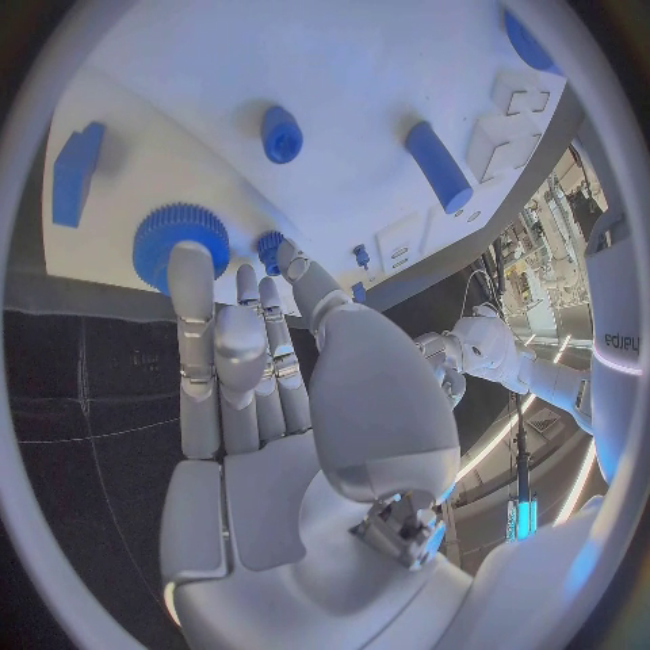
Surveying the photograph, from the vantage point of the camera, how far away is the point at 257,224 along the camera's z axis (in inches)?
4.16

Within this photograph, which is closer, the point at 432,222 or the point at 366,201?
the point at 366,201

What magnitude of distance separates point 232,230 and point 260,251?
0.97 inches

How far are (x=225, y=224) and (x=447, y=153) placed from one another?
0.118 metres

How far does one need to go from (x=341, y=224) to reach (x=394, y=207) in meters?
0.049

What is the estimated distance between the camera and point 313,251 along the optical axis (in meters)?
0.154

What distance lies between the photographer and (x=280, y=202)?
0.294ft

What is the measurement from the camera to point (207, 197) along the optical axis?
7.2 centimetres

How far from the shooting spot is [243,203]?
8.7 centimetres

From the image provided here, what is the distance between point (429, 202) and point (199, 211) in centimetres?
18.1

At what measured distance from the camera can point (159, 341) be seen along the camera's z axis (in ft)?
1.578

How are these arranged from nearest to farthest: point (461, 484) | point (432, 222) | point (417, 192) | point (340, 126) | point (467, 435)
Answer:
1. point (340, 126)
2. point (417, 192)
3. point (432, 222)
4. point (467, 435)
5. point (461, 484)

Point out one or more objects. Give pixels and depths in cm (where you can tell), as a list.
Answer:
- short cylinder [439, 165]: 5.9 cm
- board [339, 69]
- round knob [282, 133]: 4.2 cm
- blue toothed gear [174, 234]: 6.7 cm
- blue block [76, 175]

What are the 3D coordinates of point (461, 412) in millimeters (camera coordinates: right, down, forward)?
(940, 470, 949)

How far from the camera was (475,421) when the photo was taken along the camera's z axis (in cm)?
95.6

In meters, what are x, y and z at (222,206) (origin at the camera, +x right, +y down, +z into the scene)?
(-0.051, -0.050, 0.082)

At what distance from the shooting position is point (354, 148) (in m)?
0.071

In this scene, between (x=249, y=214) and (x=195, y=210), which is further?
(x=249, y=214)
